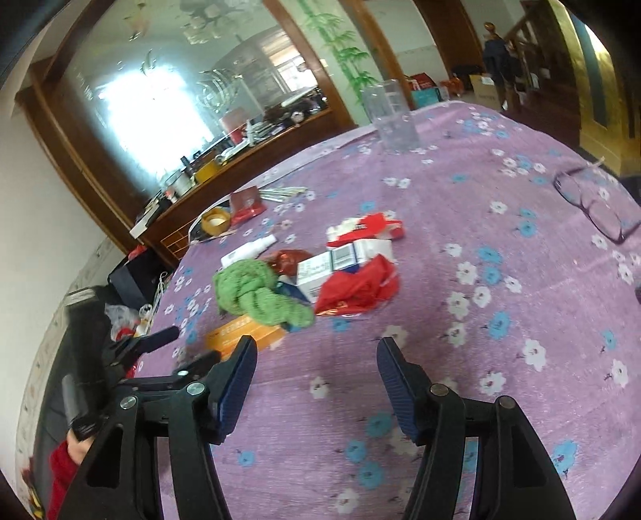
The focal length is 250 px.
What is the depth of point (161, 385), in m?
0.16
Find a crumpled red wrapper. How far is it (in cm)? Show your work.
Location: (361, 290)
Edge pixels: (347, 271), (364, 312)
Span in pixels = √((364 − 347)² + (312 − 271)²) = 44 px
True span ≈ 3.8 cm
Distance = focal length × true span ÷ span in pixels = 250 × 3.8 ÷ 44 = 21.6 cm
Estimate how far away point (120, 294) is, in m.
1.04
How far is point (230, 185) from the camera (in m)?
0.89
